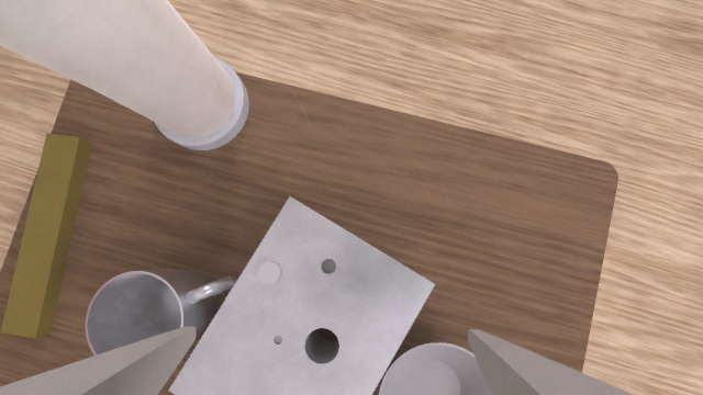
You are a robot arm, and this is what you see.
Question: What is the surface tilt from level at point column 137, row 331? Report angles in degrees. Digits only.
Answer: 86

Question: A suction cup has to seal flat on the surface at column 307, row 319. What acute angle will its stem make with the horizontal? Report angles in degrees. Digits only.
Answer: 90

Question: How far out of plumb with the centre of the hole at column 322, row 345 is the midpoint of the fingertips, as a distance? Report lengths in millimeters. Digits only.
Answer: 45

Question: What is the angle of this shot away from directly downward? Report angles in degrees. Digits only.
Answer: 7

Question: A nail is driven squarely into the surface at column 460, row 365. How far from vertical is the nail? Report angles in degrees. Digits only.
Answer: 57

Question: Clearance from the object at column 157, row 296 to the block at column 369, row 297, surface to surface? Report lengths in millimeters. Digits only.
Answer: 6

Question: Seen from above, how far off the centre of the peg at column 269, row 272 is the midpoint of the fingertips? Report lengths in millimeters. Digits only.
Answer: 59

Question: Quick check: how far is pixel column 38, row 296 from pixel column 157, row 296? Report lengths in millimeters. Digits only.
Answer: 103

